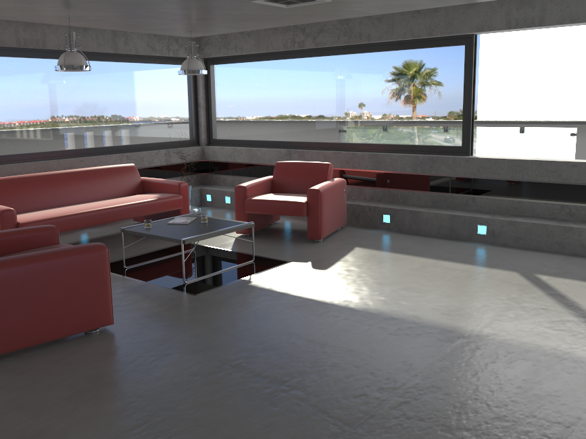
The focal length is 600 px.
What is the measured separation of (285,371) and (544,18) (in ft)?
17.0

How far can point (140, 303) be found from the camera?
16.9 feet

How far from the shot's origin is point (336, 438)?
3064 millimetres

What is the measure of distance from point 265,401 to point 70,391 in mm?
1187

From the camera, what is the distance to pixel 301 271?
6047 mm

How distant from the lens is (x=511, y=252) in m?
6.71

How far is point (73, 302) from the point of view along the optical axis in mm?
4287

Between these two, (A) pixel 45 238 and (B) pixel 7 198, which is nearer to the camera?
(A) pixel 45 238

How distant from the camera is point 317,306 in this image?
5.01 metres

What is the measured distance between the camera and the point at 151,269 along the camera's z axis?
6.22 metres

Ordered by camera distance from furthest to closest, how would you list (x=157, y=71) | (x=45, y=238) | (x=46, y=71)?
1. (x=157, y=71)
2. (x=46, y=71)
3. (x=45, y=238)

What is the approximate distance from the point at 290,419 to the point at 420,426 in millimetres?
685

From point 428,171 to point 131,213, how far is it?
3.82 m

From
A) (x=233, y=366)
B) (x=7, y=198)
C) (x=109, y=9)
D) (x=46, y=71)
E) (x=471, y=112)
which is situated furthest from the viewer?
(x=46, y=71)

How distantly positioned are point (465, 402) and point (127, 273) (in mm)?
3769

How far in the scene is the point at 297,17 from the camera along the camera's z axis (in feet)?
22.3

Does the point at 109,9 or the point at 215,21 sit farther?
the point at 215,21

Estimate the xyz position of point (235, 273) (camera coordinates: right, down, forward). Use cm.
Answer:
(-58, 54, 603)

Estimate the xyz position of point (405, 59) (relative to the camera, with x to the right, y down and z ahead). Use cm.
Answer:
(150, -213, 801)

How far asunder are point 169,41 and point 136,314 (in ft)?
19.5

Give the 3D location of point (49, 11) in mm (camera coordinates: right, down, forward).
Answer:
(-2470, -2110, 5971)

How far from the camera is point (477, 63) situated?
75.1 ft

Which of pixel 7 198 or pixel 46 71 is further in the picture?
pixel 46 71
